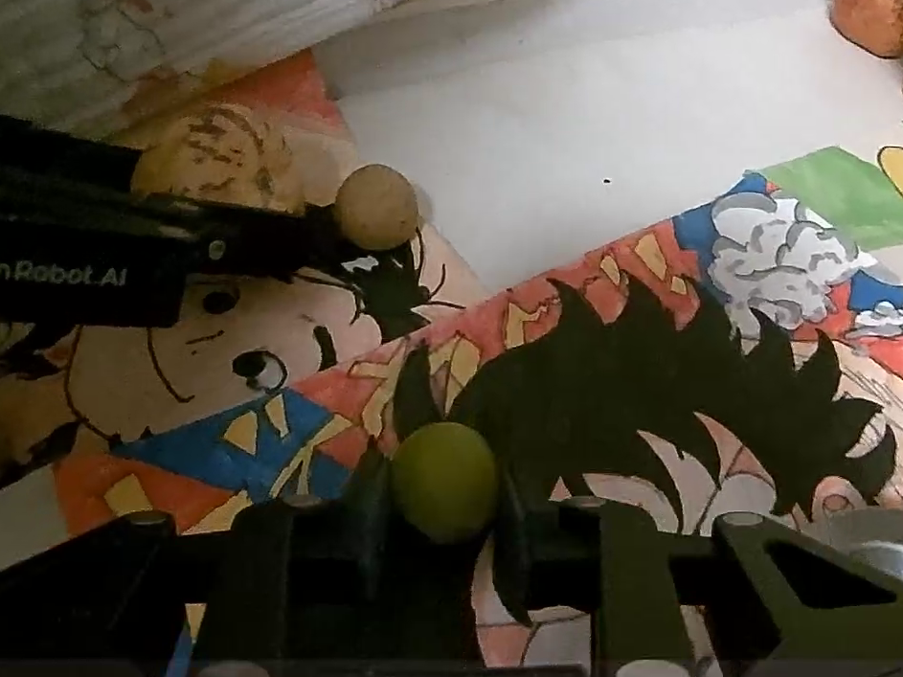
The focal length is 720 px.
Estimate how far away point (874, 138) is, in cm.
28.9
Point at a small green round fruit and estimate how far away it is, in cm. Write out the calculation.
Location: (443, 480)
Opposite edges: (444, 422), (444, 544)
Span in the image = 544 − 422 = 122 px
True span ≈ 2.4 cm
Depth = focal length × true span ÷ span in the image = 720 × 2.4 ÷ 122 = 14.2 cm
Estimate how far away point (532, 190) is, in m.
0.253
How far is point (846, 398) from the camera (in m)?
0.192
